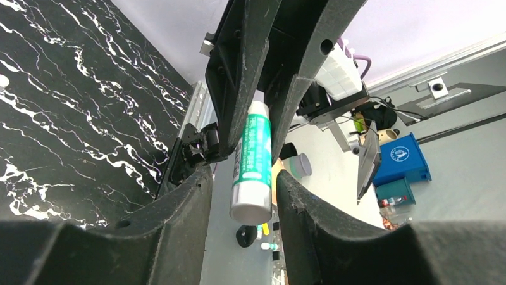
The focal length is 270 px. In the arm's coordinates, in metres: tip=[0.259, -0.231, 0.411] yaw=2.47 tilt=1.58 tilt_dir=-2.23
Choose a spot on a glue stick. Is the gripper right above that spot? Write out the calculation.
Glue stick: at (250, 210)
Going straight down, the gripper lands at: (242, 168)
Gap right in the image ≈ -0.008 m (as if seen from straight overhead; perspective puts the point's pixel right of the landing spot)
Gap up in the image ≈ -0.030 m
Image right, in the arm's axes = (cos(yaw), sin(yaw)) = (cos(2.47), sin(2.47)) = (-0.783, 0.622)
Image up, in the arm's axes = (-sin(yaw), cos(yaw)) = (-0.622, -0.783)
Move = gap right · image right + gap up · image up = -0.008 · (-0.783, 0.622) + (-0.030) · (-0.622, -0.783) = (0.025, 0.019) m
Goal = tip + move = (0.259, -0.231) + (0.025, 0.019) = (0.284, -0.212) m
Length of the move = √(0.025² + 0.019²) = 0.031 m
Lined up (within 0.02 m)? 0.031 ≥ 0.02, so no
